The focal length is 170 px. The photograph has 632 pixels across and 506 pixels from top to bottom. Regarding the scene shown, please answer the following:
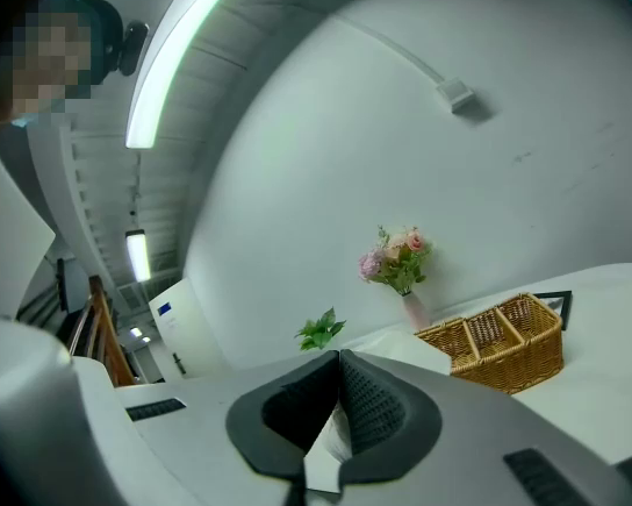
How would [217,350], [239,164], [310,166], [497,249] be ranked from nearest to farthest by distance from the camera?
[497,249]
[310,166]
[239,164]
[217,350]

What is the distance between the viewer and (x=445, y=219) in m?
0.469

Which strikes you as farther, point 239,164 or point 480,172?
point 239,164

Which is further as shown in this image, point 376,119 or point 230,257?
point 230,257

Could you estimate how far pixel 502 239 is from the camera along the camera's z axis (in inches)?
14.29

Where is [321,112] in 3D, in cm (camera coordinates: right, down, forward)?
(0.7, -62.1, 66.9)

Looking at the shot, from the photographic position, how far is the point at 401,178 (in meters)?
0.535

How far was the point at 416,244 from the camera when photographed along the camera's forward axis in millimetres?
400

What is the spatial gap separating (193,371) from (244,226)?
2618 millimetres

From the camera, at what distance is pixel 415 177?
0.507m

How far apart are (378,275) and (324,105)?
75.1 centimetres

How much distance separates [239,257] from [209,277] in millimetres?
797

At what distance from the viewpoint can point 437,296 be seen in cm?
51.4

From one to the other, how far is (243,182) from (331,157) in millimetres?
664

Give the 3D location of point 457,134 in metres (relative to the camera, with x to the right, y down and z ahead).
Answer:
(0.433, -0.390, 0.397)

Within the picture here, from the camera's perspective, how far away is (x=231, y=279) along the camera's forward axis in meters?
1.400

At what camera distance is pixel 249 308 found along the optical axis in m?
1.315

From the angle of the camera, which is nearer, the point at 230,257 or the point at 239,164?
the point at 239,164

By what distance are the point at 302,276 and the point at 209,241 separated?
1.178 meters

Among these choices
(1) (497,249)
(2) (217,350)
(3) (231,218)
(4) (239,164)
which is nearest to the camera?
(1) (497,249)

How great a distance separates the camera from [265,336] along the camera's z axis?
49.55 inches

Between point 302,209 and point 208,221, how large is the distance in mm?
1160

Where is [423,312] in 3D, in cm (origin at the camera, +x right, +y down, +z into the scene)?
(33.1, 18.4, 46.5)
